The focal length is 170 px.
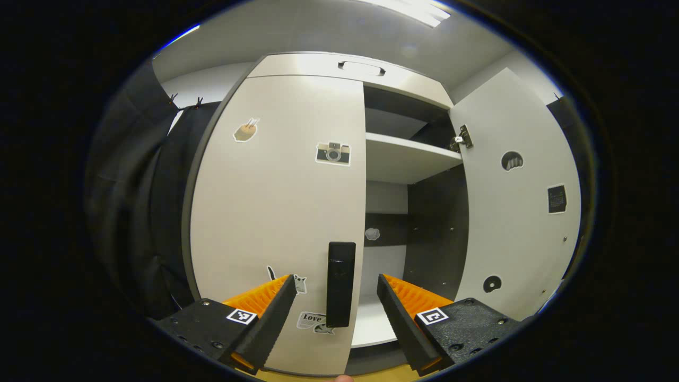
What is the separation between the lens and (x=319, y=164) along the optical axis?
8.99 inches

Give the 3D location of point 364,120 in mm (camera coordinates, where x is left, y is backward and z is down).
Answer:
(-46, -259, -140)

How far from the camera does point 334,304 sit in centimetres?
15.7

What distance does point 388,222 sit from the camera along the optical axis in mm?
537

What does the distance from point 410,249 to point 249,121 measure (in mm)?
586

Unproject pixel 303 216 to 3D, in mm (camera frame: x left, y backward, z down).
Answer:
(42, -210, 33)

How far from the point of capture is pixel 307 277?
194 millimetres

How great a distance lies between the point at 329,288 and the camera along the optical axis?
160 mm

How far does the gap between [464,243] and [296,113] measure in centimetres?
42.5

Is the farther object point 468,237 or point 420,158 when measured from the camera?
point 420,158

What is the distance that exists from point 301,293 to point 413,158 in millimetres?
348

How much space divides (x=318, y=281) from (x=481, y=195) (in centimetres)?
32.6

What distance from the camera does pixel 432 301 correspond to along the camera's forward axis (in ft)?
0.26

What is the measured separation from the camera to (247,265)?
0.18 meters

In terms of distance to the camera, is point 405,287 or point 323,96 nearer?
point 405,287

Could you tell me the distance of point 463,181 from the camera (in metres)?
0.29

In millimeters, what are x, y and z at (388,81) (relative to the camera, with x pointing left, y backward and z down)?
(-120, -301, -298)

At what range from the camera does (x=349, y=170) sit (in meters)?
0.23

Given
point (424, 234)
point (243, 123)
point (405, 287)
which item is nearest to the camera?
point (405, 287)

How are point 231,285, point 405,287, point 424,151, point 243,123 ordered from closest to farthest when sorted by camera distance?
point 405,287 < point 231,285 < point 243,123 < point 424,151

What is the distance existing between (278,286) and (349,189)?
16.0 centimetres

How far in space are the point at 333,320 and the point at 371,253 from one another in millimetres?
388

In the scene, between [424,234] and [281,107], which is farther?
[424,234]
